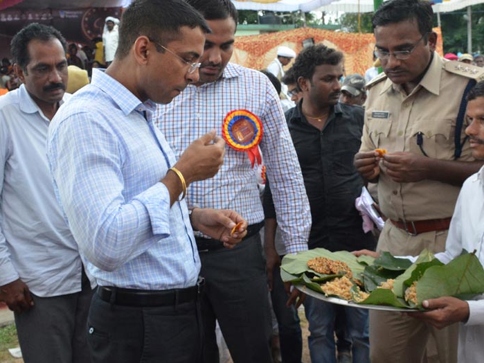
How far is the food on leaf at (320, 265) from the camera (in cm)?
252.1
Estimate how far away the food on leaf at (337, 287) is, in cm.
232.6
